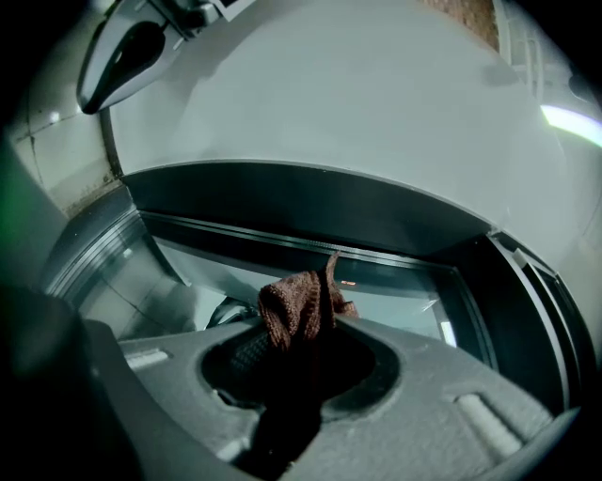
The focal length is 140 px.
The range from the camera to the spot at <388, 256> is 20 cm.
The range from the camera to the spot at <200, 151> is 19 cm.
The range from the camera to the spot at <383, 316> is 34 cm.
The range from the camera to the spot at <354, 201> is 16 cm.
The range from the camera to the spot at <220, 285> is 45 cm.
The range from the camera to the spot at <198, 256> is 31 cm.
